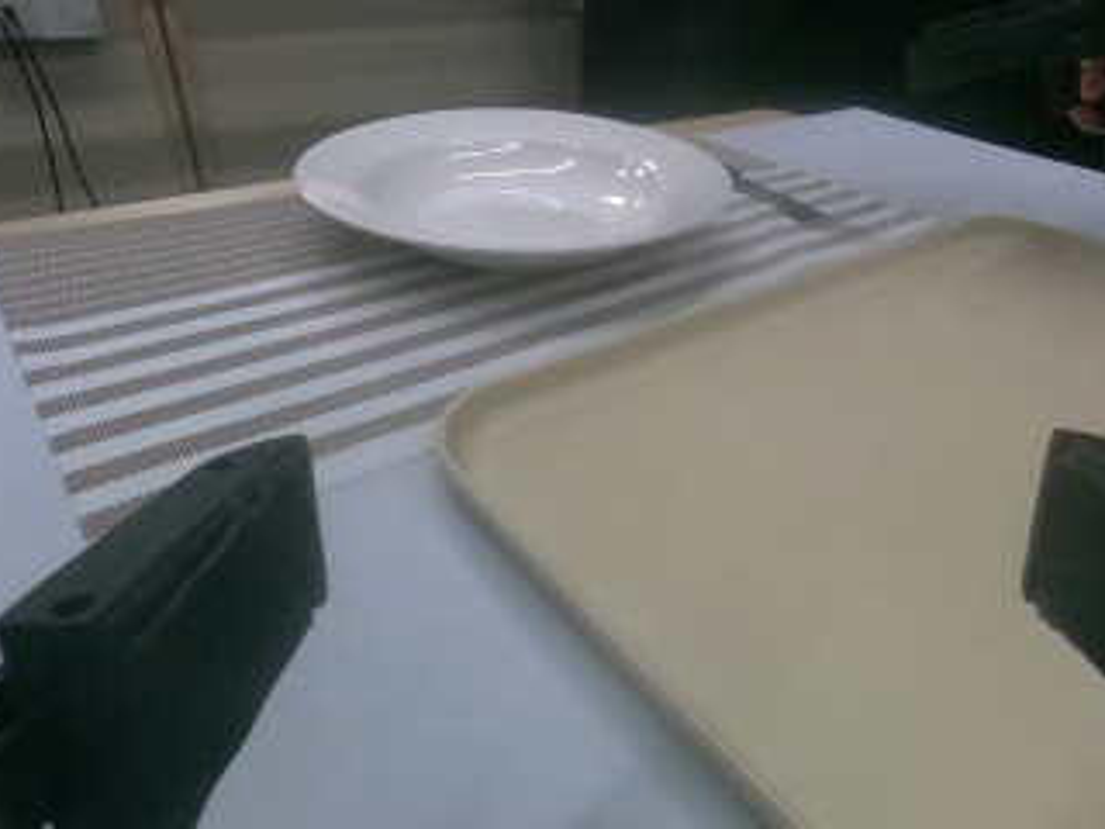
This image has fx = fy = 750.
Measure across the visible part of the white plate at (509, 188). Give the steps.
Physical size ≈ 20.2 cm
Edges: (298, 189), (730, 189)
Apparent size = 730 - 298 = 432 px
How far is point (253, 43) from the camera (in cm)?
133.6
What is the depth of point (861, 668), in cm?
18.2
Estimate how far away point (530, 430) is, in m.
0.251
